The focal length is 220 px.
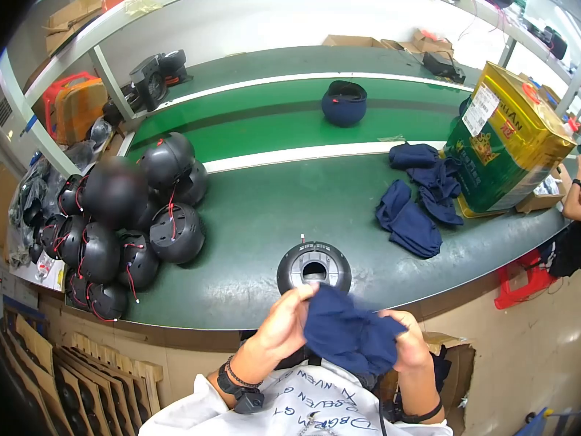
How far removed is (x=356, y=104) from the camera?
55.7 centimetres

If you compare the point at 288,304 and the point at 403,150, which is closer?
the point at 288,304

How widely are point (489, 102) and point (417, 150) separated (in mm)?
241

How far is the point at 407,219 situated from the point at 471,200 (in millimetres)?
219

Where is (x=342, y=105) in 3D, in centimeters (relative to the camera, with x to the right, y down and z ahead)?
(14.1, -31.1, 55.0)

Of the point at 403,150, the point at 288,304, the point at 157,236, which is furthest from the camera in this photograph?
the point at 403,150

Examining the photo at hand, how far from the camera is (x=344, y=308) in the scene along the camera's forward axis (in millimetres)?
259

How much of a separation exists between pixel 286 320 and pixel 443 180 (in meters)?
0.482

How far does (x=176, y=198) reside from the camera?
45.7cm

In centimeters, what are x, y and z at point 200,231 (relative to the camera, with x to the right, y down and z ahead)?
(-19.0, 2.9, 44.4)

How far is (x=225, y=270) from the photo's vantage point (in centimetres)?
46.0

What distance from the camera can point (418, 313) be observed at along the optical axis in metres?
0.974

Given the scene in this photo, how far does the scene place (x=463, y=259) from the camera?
1.375 feet

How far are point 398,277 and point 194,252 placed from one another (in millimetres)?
437

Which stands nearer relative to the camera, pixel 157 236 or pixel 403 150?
pixel 157 236

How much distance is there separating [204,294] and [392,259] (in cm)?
41.3

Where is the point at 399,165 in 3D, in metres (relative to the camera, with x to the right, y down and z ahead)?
(0.278, -0.134, 0.513)

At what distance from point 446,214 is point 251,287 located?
47.8 cm

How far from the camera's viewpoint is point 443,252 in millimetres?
434

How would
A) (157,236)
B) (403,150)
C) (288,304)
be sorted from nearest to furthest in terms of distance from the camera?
(288,304) → (157,236) → (403,150)

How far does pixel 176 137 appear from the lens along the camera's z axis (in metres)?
0.403

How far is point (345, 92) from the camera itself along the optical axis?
1.921ft
